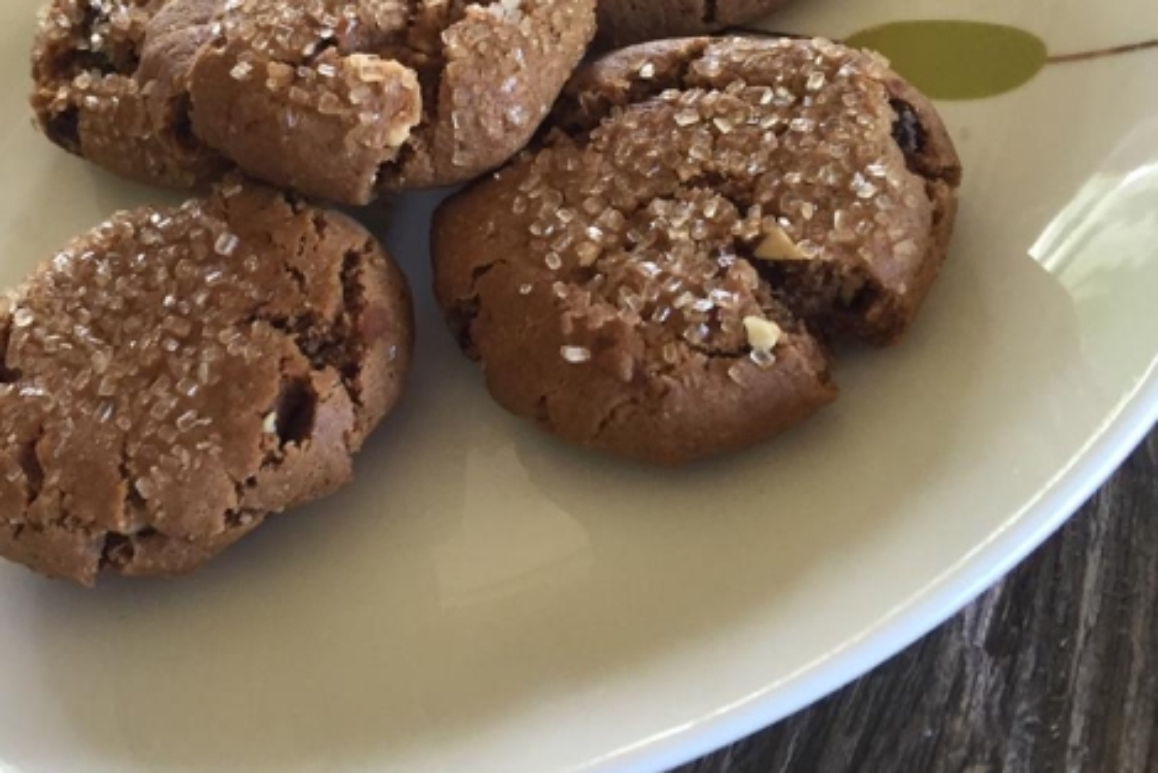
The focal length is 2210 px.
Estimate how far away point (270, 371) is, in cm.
27.1
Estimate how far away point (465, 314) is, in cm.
28.3
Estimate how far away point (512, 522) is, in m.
0.274
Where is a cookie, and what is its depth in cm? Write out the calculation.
Location: (699, 240)
Endpoints: (467, 349), (941, 132)
Apparent span = √((941 - 467)² + (349 - 132)²) = 521 px
Actual span ≈ 6.5 cm
Distance = focal length × actual span / apparent span = 2210 × 6.5 / 521 = 27.6 cm
